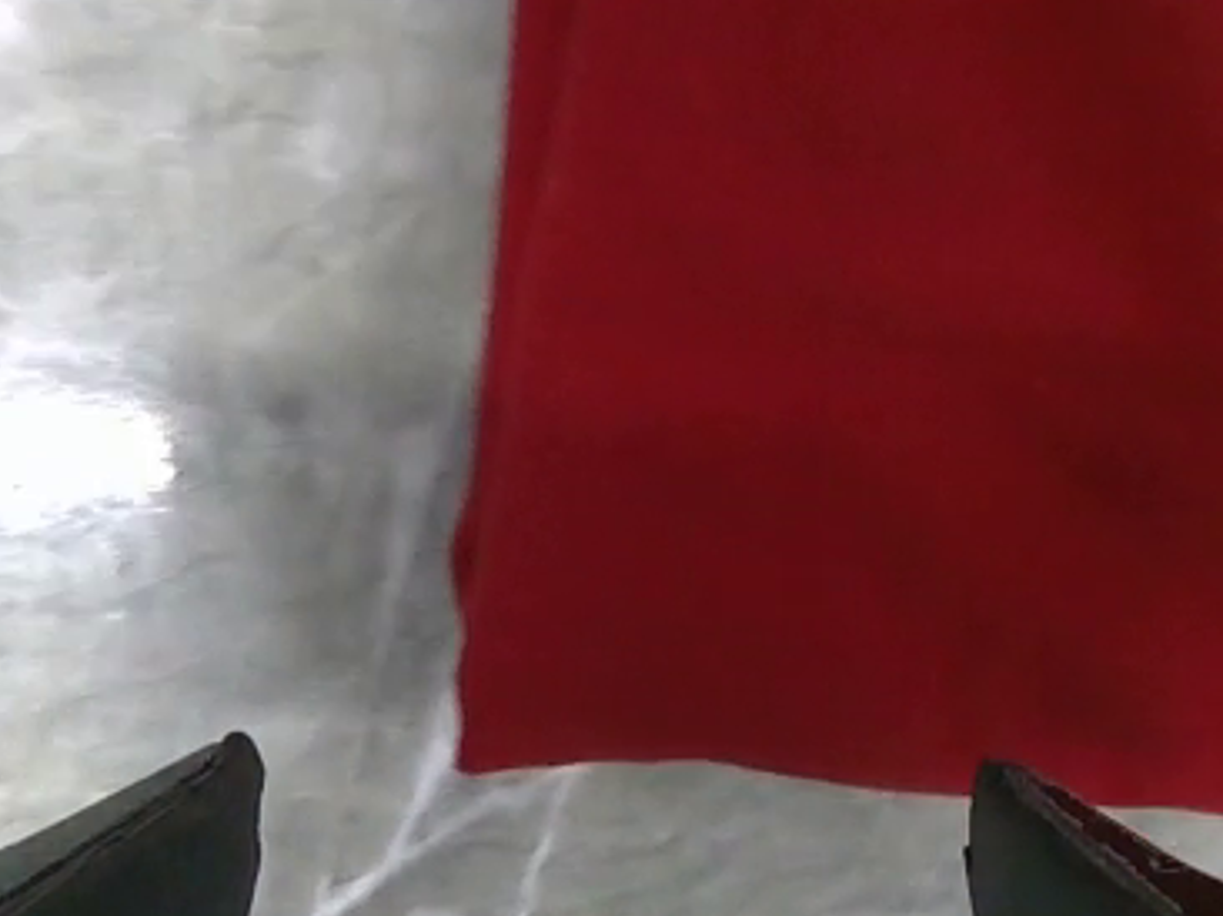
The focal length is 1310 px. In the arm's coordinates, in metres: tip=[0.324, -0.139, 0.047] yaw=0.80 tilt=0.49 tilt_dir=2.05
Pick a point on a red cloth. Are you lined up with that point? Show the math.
Red cloth: at (1111, 319)
Going straight down, the gripper lands at: (588, 687)
Offset right in the picture: about 0.061 m
Offset up in the picture: about 0.048 m
Picture right, in the arm's axes = (cos(yaw), sin(yaw)) = (cos(0.80), sin(0.80)) = (0.697, 0.717)
Picture up, in the arm's axes = (-sin(yaw), cos(yaw)) = (-0.717, 0.697)
Move = offset right * picture right + offset up * picture up = 0.061 * (0.697, 0.717) + 0.048 * (-0.717, 0.697) = (0.008, 0.077) m
Target = tip + move = (0.324, -0.139) + (0.008, 0.077) = (0.332, -0.062) m
Length of the move = sqrt(0.008^2 + 0.077^2) = 0.077 m
Lined up (within 0.02 m)? 0.077 >= 0.02, so no
